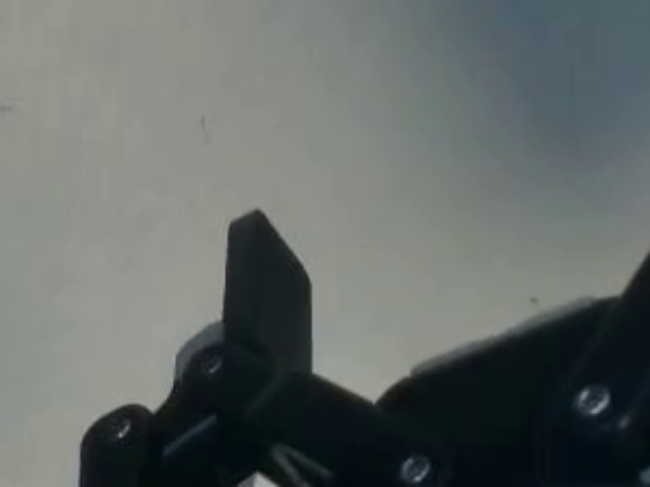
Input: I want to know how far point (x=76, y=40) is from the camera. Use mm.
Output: 487 mm
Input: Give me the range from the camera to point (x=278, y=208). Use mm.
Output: 518 mm
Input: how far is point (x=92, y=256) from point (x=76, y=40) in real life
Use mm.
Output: 85 mm
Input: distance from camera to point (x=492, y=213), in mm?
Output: 527 mm
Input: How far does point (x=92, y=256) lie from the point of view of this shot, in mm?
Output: 519 mm
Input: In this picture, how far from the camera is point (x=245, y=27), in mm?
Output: 491 mm
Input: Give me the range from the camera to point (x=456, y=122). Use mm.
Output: 513 mm
